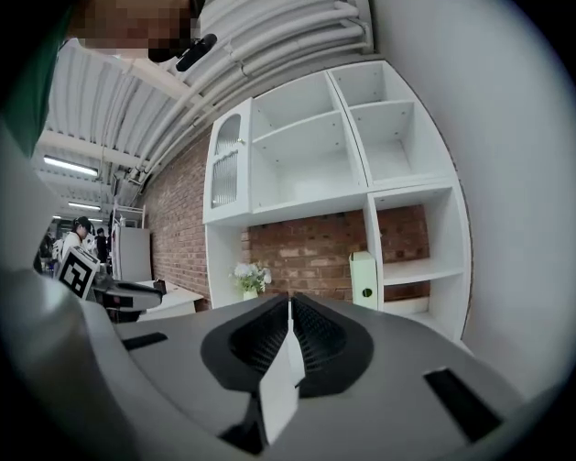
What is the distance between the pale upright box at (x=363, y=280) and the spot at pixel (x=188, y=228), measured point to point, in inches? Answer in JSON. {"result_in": 62.7}
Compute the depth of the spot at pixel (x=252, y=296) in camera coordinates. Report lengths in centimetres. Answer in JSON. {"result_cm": 62.4}
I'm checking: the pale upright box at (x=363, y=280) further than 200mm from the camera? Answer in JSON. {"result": true}
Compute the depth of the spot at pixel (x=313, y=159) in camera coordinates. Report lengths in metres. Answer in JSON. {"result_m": 0.676}
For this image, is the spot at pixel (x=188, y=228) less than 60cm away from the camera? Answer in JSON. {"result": false}
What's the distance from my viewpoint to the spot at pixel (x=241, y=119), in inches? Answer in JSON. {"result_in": 22.4}
